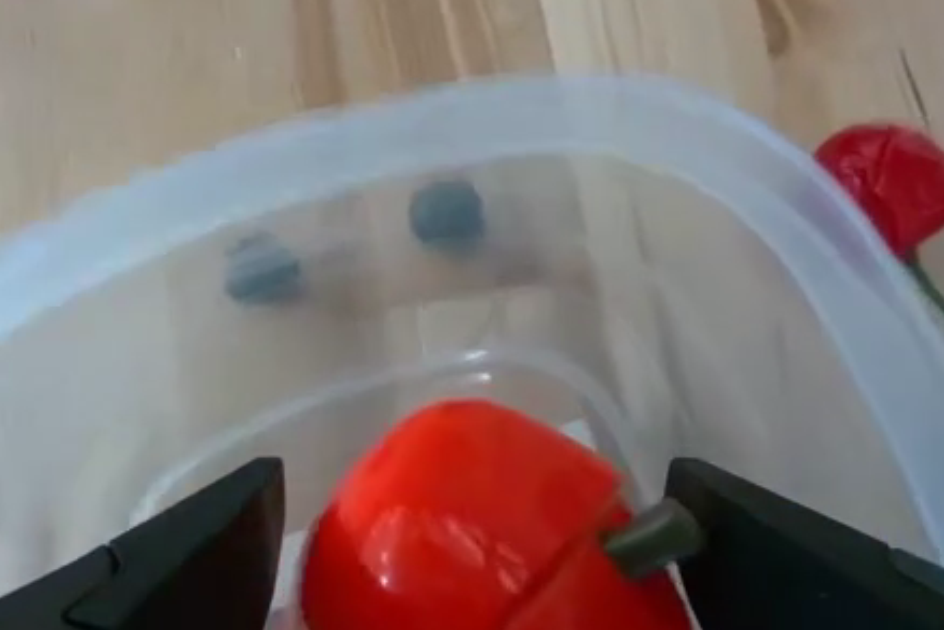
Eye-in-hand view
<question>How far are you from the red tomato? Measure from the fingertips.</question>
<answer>That's about 1.2 inches.</answer>
